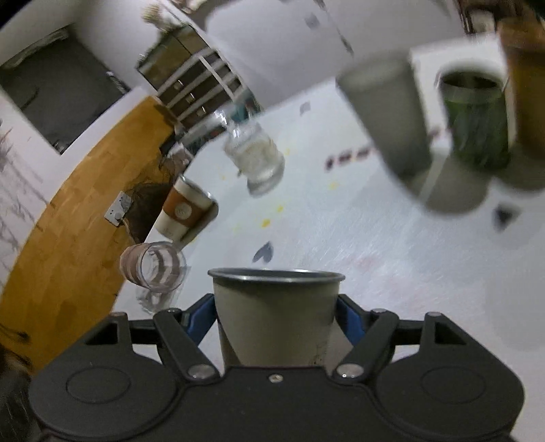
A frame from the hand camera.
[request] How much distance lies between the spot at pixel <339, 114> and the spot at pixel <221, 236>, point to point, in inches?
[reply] 10.9 in
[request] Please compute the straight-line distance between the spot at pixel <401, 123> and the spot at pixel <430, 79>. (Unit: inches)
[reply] 9.5 in
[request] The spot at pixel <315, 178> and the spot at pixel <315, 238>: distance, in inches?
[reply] 3.8 in
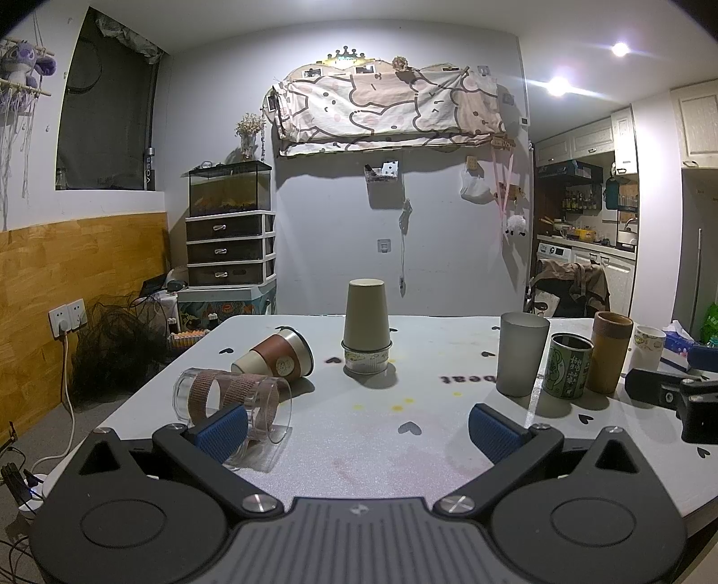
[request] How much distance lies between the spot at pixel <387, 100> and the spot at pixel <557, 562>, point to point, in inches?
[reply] 57.3 in
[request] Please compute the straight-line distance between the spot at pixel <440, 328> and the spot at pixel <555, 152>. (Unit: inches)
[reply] 119.2 in
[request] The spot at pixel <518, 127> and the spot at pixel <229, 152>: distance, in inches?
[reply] 49.7 in
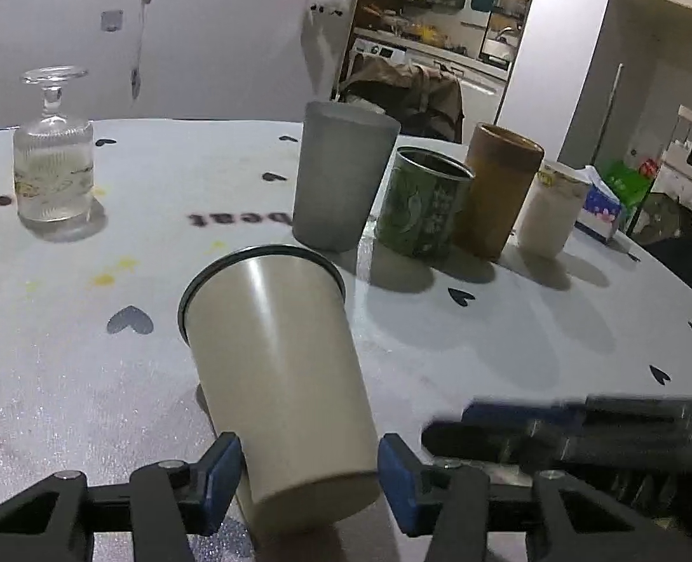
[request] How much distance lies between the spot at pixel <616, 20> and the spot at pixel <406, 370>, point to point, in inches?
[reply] 78.9 in
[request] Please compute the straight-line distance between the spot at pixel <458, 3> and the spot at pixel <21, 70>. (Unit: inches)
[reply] 109.9 in
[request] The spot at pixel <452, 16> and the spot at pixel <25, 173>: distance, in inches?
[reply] 127.1 in
